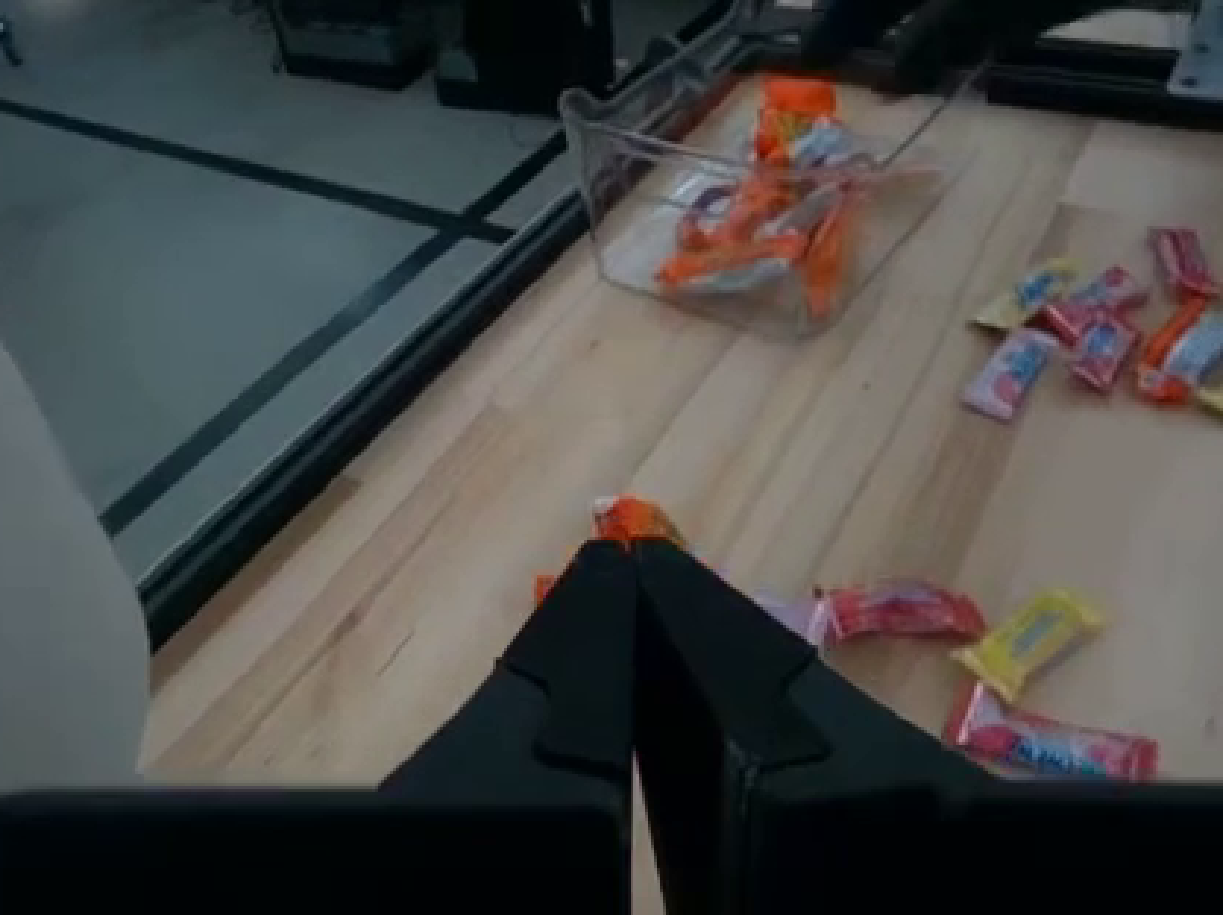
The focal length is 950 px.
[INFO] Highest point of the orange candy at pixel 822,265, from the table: 0.034 m
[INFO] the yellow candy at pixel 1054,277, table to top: 0.016 m
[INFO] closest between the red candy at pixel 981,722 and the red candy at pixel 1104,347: The red candy at pixel 981,722
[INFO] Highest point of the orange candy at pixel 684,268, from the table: 0.033 m
